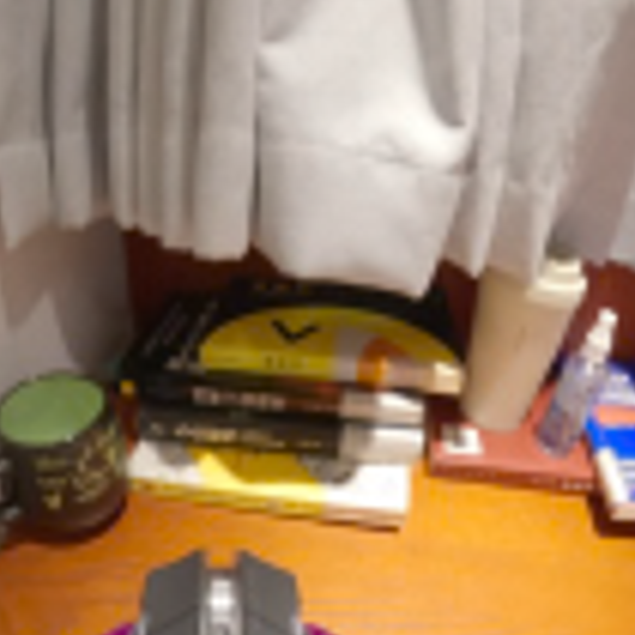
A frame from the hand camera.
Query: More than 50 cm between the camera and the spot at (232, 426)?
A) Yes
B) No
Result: B
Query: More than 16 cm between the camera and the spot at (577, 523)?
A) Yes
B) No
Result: A
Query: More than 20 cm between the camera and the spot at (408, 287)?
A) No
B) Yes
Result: B
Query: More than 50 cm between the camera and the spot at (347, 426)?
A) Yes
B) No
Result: B
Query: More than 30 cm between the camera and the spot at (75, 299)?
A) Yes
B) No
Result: A
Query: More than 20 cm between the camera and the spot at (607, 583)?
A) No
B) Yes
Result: B
